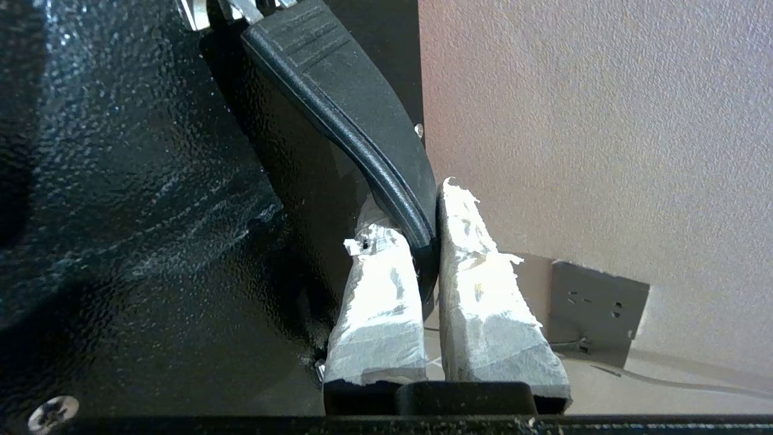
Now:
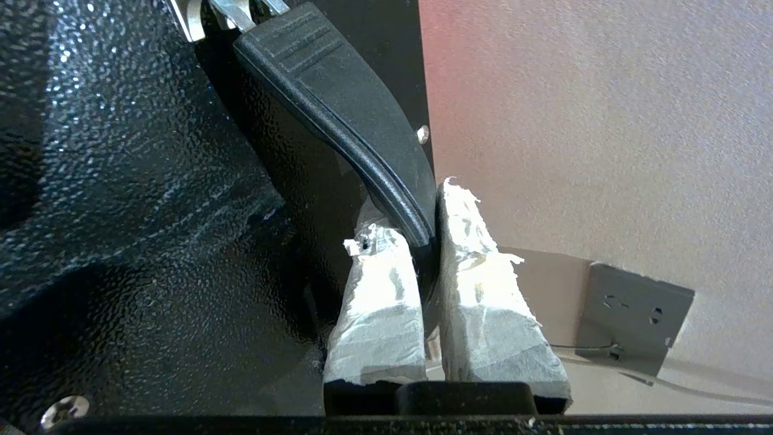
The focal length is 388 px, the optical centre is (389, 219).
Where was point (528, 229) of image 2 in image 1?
[491, 230]
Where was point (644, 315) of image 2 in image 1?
[606, 309]
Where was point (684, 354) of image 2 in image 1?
[646, 345]
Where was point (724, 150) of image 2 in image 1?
[662, 150]
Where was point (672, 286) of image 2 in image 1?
[629, 280]
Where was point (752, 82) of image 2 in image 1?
[678, 86]
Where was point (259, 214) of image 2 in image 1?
moved
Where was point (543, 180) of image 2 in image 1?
[500, 183]
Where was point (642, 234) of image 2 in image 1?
[596, 231]
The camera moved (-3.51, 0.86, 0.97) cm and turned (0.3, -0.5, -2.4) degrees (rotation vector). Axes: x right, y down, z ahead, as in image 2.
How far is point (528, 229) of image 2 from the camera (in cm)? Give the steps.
Match in image 1: (491, 230)
Lens distortion: small
With the camera's turn undone = (491, 230) rotated by (-0.3, 0.5, 2.4) degrees = (494, 236)
Parallax in x = 494 - 528 = -34 px
Pixels from centre = 494 - 389 = 105 px
Depth = (focal length × move right - pixels from centre × move ahead) / parallax = (388 × (-3.51) - 105 × 0.97) / (-34) = (-1361.88 - 101.85) / (-34) = -1463.73 / (-34) = 43.1 cm
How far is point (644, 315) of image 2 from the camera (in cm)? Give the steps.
Match in image 1: (606, 309)
Lens distortion: small
With the camera's turn undone = (606, 309) rotated by (-0.3, 0.5, 2.4) degrees = (607, 321)
Parallax in x = 607 - 644 = -37 px
Pixels from centre = 607 - 389 = 218 px
Depth = (focal length × move right - pixels from centre × move ahead) / parallax = (388 × (-3.51) - 218 × 0.97) / (-37) = (-1361.88 - 211.46) / (-37) = -1573.34 / (-37) = 42.5 cm
